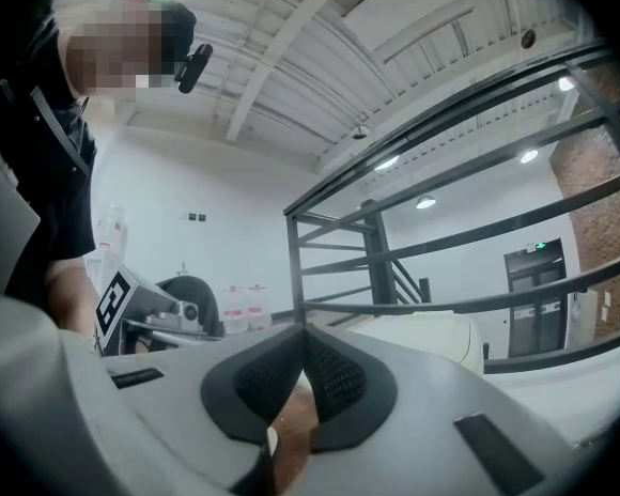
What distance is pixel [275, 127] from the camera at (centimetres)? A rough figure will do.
272 centimetres
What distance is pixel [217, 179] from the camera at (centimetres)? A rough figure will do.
228 centimetres
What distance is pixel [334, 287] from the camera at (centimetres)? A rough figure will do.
311 centimetres
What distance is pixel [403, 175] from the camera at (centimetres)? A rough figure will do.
428 centimetres
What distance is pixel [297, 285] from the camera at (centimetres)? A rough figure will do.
104 centimetres
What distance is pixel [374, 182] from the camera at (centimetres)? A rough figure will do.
502 centimetres
